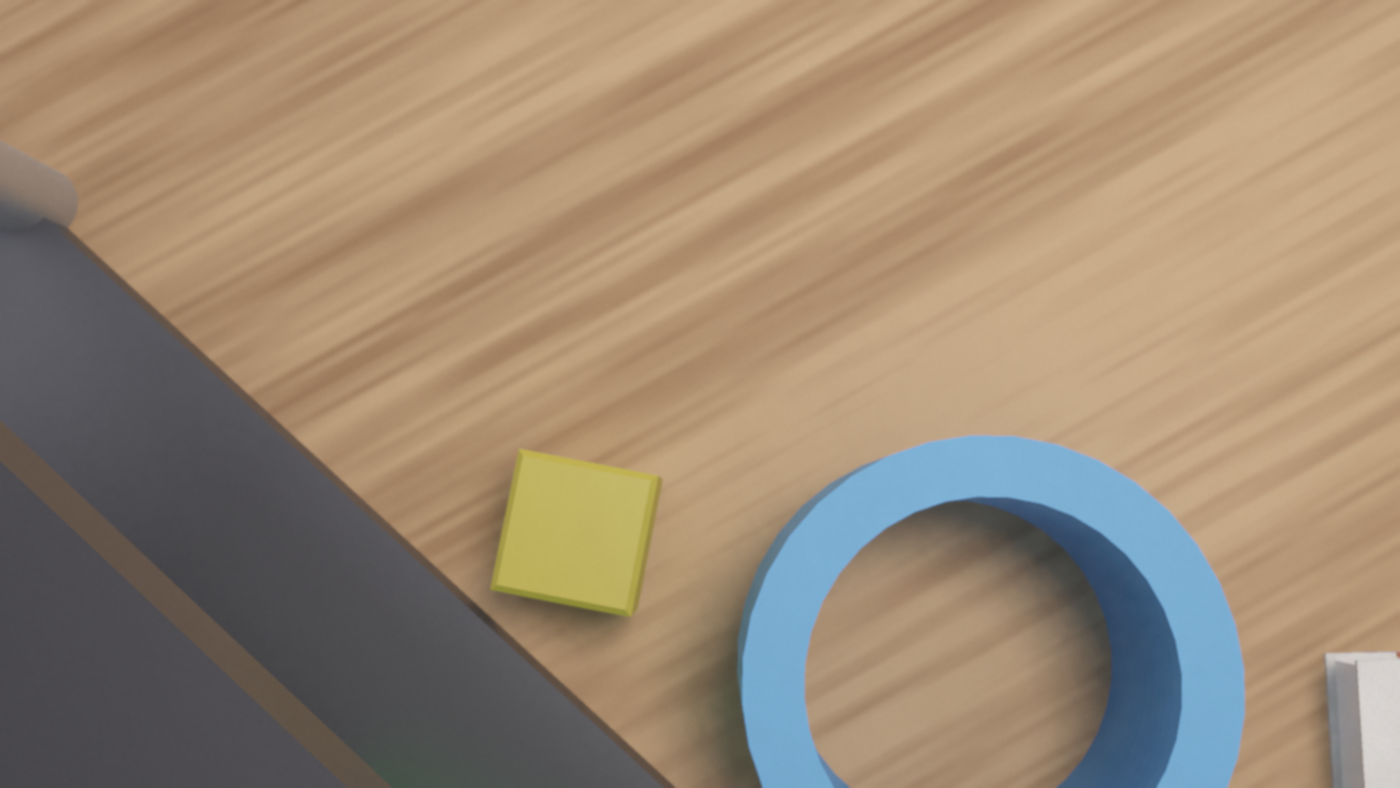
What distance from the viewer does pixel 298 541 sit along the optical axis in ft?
1.022

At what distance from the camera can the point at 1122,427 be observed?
1.064 ft

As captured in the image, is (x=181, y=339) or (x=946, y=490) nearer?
(x=946, y=490)

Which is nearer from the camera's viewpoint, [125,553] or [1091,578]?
[125,553]

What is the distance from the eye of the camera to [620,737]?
0.317 meters

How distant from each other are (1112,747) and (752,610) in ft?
0.307

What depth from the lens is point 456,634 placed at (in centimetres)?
30.9

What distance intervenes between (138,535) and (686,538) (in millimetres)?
127

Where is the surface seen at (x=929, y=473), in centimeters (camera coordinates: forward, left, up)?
(27.6, -4.7, -1.6)

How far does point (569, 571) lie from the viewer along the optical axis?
291 millimetres

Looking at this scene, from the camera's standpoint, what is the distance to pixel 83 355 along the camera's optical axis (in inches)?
12.43

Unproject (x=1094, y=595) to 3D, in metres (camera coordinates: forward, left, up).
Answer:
(0.321, -0.094, -0.048)

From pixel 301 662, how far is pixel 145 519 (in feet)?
0.162

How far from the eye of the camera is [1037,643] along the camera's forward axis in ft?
1.049

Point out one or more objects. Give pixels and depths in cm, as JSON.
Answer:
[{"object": "cube", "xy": [577, 533], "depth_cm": 29.2}]

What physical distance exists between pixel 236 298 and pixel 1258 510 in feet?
0.824

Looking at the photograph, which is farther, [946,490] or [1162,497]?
[1162,497]

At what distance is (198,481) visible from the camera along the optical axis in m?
0.313
